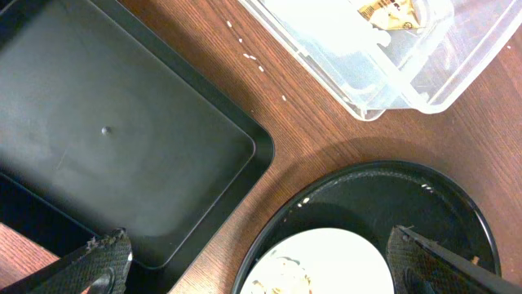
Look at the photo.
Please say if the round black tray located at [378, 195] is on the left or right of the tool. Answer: right
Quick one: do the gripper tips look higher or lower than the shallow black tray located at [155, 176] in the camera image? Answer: Lower
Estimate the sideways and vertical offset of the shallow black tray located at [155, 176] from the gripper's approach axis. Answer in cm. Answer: left 10.4, down 6.7
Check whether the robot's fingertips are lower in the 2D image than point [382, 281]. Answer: No
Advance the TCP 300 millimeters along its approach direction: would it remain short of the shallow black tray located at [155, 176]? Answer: No
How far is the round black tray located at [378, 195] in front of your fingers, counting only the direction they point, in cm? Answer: 18.9
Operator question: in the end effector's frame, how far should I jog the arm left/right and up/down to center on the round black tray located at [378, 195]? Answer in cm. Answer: right 14.0, down 11.9
